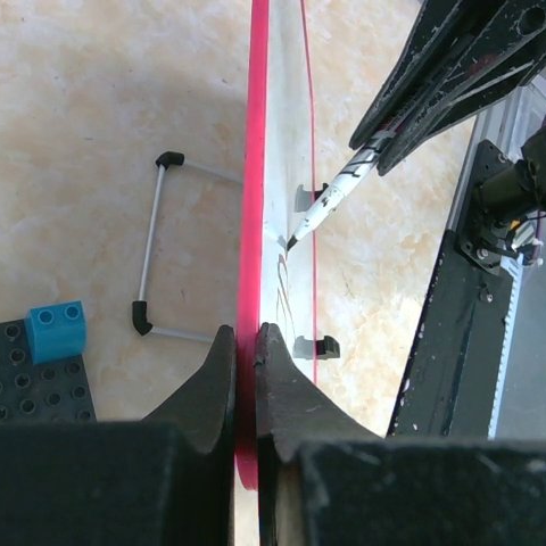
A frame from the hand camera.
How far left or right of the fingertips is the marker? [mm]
right: 51
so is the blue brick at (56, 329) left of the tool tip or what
Yep
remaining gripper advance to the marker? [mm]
101
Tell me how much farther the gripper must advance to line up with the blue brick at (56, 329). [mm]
85
